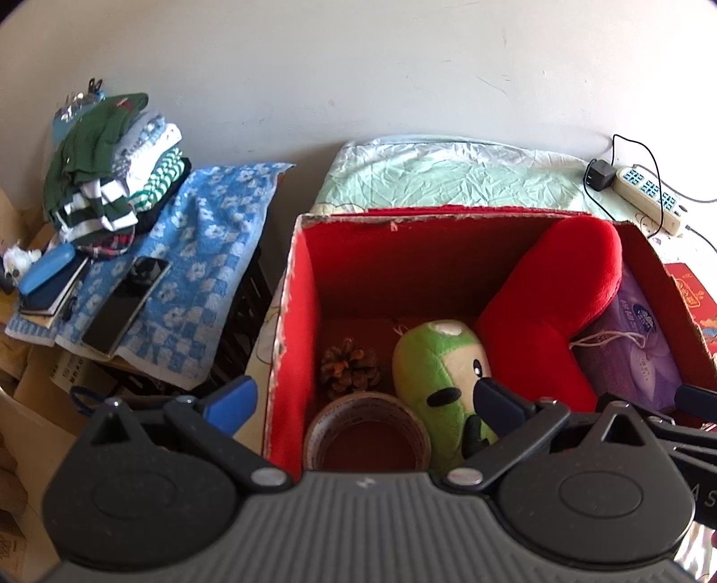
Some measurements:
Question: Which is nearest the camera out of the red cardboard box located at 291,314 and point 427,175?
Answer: the red cardboard box located at 291,314

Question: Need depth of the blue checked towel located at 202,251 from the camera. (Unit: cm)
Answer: 39.6cm

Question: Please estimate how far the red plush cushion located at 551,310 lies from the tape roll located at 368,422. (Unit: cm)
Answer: 15.6cm

